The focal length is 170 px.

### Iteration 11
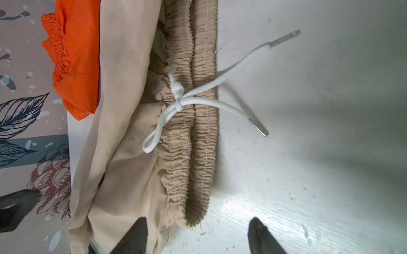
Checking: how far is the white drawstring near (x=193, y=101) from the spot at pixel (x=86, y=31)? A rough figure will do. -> About 339 mm apart.

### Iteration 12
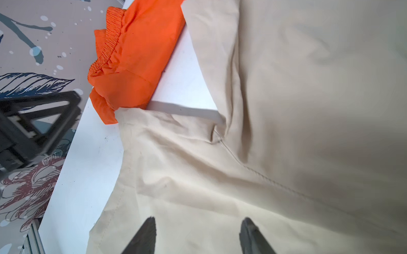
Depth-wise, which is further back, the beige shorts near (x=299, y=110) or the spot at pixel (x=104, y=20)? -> It's the spot at pixel (x=104, y=20).
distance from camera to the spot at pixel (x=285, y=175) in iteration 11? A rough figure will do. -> Roughly 137 mm.
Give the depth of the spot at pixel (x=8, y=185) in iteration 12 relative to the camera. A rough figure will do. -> Maybe 449 mm.

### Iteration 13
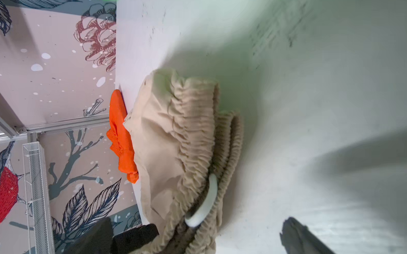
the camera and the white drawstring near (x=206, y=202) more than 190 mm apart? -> no
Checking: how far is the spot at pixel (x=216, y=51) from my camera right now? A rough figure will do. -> Somewhere near 166 mm.
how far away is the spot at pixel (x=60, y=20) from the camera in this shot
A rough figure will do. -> It's about 479 mm away.
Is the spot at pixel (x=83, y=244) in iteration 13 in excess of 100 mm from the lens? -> no
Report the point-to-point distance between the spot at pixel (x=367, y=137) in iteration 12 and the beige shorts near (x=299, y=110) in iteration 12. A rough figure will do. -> roughly 53 mm

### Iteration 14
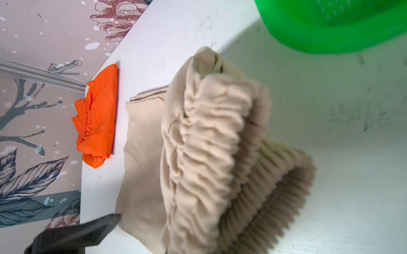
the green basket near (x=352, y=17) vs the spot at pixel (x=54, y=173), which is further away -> The spot at pixel (x=54, y=173) is further away.
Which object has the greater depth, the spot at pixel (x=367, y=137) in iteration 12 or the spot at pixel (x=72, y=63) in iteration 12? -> The spot at pixel (x=72, y=63) in iteration 12 is more distant.
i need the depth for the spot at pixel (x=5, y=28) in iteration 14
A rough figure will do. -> It's 530 mm away.
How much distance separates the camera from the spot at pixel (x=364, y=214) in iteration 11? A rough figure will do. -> Depth: 109 mm.
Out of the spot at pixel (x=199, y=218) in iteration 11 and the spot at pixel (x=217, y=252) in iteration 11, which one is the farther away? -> The spot at pixel (x=217, y=252) in iteration 11 is more distant.
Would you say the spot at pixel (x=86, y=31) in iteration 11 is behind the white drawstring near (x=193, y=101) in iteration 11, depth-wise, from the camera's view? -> yes
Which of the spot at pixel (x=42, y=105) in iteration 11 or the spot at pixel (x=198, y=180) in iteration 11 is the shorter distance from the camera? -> I'd say the spot at pixel (x=198, y=180) in iteration 11.
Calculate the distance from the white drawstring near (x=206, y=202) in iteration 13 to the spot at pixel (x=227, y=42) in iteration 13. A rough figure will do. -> Close to 126 mm.
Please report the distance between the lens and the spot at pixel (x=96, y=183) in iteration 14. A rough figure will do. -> The camera is 591 mm from the spot at pixel (x=96, y=183) in iteration 14.
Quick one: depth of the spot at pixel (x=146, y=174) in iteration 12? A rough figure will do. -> Depth: 267 mm.
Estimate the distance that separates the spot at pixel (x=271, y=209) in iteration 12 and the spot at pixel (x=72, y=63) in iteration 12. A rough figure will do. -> Approximately 640 mm.
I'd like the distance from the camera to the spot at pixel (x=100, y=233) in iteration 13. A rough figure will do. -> Approximately 81 mm.
